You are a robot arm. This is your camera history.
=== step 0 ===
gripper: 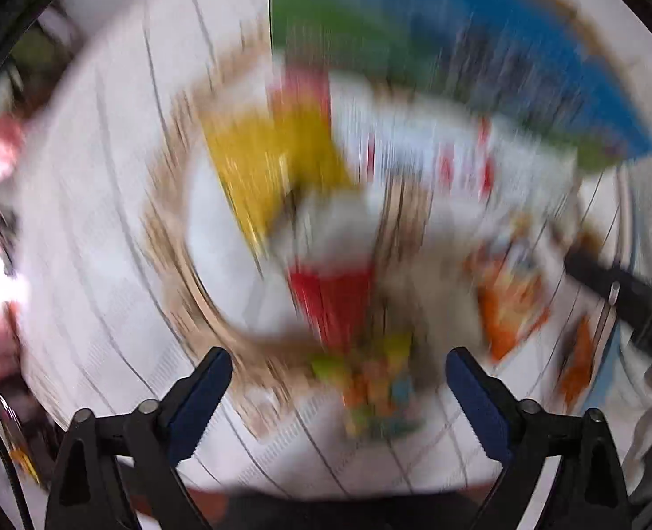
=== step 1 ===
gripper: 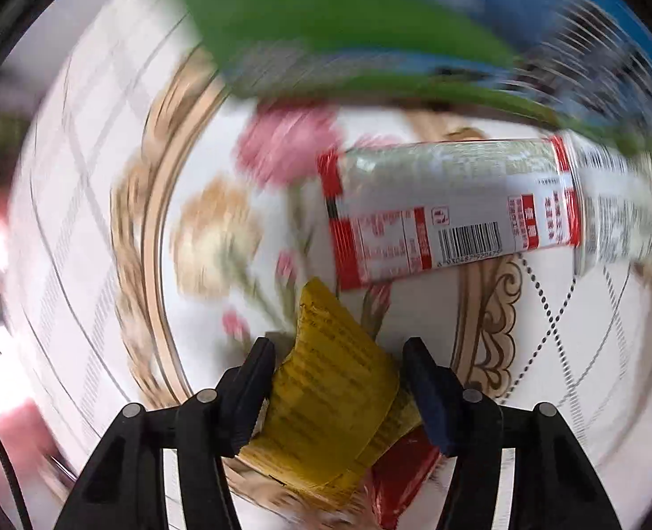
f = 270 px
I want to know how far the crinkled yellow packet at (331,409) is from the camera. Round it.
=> 3 inches
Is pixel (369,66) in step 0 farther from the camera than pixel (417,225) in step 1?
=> yes
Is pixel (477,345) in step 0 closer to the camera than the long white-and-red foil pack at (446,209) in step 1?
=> no
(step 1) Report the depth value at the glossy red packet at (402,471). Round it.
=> 4 inches
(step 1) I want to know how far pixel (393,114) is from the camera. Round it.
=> 4 inches
